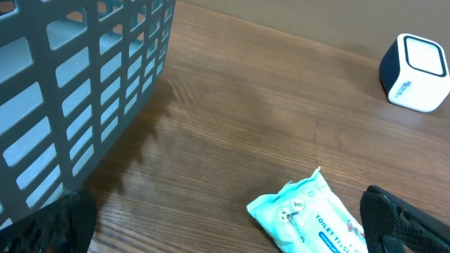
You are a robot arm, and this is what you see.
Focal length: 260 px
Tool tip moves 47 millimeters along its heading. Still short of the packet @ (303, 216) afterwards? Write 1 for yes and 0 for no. 1
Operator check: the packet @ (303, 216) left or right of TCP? right
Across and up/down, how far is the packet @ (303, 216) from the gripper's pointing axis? right 63 millimeters / down 106 millimeters
